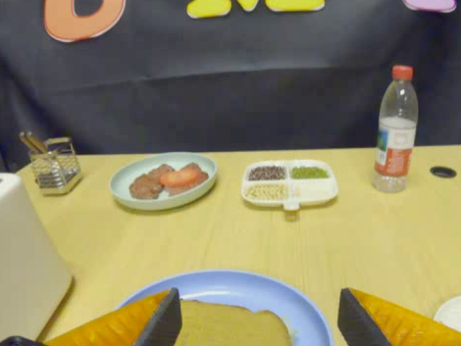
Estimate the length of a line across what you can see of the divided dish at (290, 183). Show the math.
True size ≈ 16.1 cm
Edge pixels: (241, 188), (337, 184)
Apparent size = √((337 − 241)² + (188 − 184)²) = 96 px
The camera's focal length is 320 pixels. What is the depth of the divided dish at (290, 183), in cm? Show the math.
Distance = focal length × true size ÷ apparent size = 320 × 16.1 ÷ 96 = 53.7 cm
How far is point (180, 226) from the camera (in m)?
0.44
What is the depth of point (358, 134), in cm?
84.0
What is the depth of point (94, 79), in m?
0.75
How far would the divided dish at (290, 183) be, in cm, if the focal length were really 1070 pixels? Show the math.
Distance = focal length × true size ÷ apparent size = 1070 × 16.1 ÷ 96 = 179.4 cm
